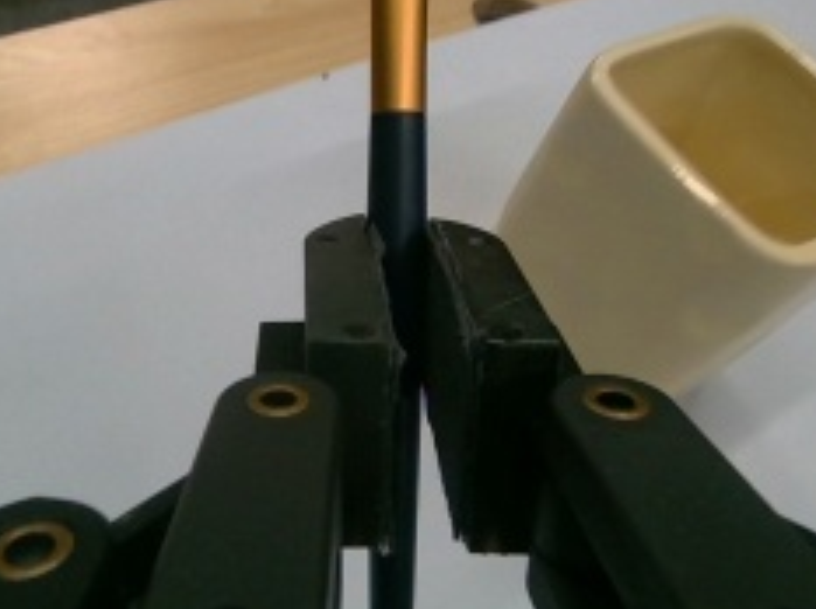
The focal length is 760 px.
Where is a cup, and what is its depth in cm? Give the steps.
Position in the image: (663, 267)
Opposite edges: (595, 59), (792, 310)
Size in the image = √((792 - 595)² + (310 - 59)²) = 319 px
Real size ≈ 8.5 cm
Distance = focal length × real size / size in the image = 760 × 8.5 / 319 = 20.3 cm
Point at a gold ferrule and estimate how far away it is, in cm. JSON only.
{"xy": [400, 19], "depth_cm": 9.0}
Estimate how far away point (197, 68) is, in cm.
37.7
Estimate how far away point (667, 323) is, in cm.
21.5
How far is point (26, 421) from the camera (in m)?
0.244
